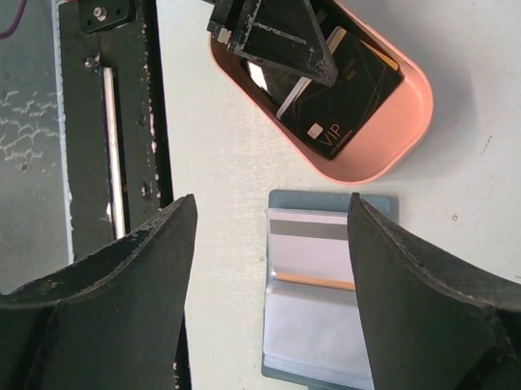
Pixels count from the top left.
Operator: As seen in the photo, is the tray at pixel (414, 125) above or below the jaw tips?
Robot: above
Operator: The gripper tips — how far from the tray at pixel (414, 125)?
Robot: 200 millimetres
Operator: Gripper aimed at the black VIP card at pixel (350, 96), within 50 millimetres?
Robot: no
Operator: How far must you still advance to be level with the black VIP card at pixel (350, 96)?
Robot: 163 millimetres
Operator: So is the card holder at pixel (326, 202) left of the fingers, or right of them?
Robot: right
